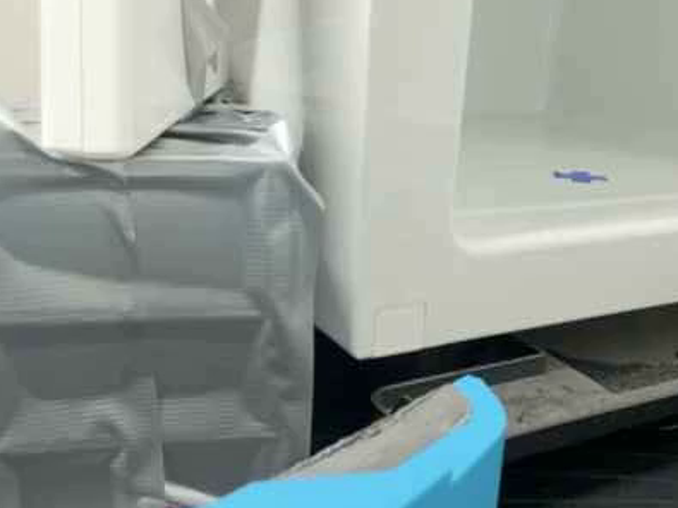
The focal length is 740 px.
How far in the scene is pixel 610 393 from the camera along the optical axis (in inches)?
9.91

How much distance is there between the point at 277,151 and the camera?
0.183 meters

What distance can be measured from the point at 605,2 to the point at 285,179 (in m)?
0.417

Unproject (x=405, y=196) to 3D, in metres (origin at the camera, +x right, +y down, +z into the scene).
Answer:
(0.020, -0.017, 0.224)

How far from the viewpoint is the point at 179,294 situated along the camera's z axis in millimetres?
188

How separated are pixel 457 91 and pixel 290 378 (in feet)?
0.314

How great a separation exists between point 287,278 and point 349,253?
39 mm

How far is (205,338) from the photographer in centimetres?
19.3

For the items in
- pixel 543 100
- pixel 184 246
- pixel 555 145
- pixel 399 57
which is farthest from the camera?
pixel 543 100

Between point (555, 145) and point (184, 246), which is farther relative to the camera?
point (555, 145)

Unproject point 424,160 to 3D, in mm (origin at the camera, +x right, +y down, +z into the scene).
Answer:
(26, -28, 223)

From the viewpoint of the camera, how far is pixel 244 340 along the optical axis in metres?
0.194

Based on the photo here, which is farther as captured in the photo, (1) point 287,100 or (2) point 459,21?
(1) point 287,100

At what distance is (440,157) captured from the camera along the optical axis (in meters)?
0.224

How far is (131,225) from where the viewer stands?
181 mm

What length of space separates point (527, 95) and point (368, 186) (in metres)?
0.389

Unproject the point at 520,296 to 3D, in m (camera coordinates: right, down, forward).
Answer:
(0.063, 0.015, 0.256)

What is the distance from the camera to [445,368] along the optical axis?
255mm

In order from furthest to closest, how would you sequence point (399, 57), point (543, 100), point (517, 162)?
point (543, 100) > point (517, 162) > point (399, 57)

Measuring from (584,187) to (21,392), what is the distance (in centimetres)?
24.9

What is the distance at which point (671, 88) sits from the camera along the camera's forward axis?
47.1cm

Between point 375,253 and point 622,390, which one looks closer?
point 375,253

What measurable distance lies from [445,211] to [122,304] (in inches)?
3.94
